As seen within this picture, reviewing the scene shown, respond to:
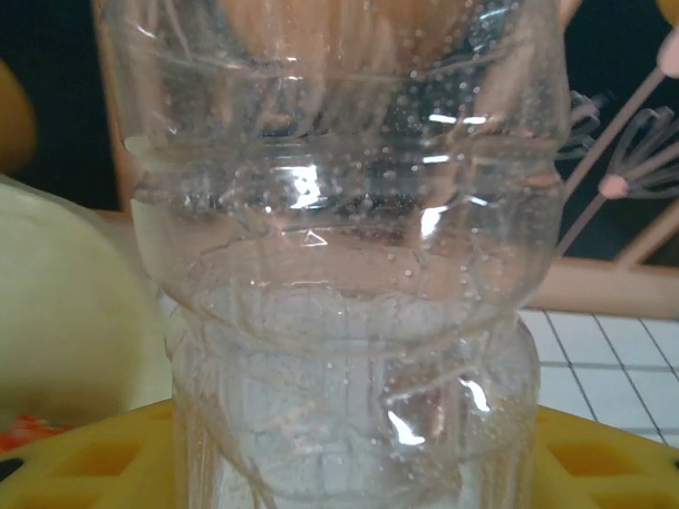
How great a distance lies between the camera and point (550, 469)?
0.06 meters

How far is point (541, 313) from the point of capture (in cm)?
72.7

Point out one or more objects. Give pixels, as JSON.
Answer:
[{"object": "clear bottle", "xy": [339, 262]}]

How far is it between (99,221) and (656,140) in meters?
0.58

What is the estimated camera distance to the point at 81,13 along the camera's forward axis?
0.35 m

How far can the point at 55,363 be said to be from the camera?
1.142 feet

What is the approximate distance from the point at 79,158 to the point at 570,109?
0.51 meters

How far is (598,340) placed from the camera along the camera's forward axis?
71.9 centimetres

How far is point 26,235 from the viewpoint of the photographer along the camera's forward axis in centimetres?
25.9

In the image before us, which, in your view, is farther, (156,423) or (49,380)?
(49,380)

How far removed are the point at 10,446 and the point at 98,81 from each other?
0.31 meters

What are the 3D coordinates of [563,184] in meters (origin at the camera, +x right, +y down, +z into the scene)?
(0.278, -0.087, 0.544)

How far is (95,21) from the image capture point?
1.153ft

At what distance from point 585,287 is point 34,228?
748mm

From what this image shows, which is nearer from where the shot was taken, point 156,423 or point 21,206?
point 156,423

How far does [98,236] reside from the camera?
242 millimetres

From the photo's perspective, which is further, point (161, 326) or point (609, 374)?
point (609, 374)

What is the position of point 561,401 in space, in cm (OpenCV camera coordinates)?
(31.3, 20.8, 62.0)
